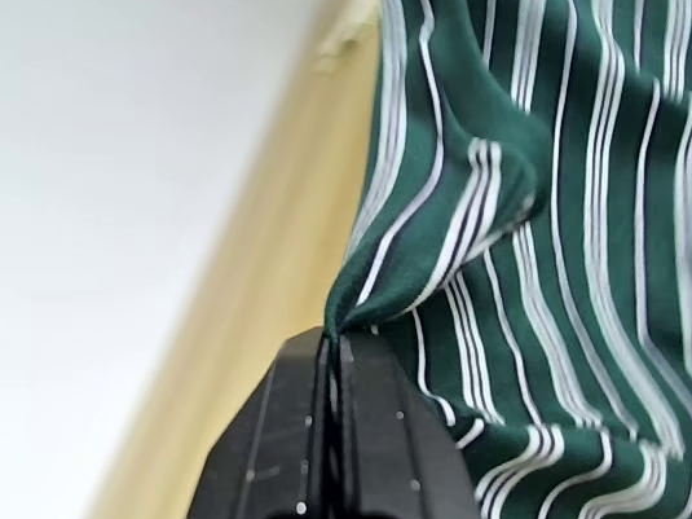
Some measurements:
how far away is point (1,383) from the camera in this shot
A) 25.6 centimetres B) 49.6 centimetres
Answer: B
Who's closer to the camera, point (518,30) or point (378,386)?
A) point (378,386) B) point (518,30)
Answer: A
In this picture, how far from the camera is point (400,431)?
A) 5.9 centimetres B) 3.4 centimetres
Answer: A
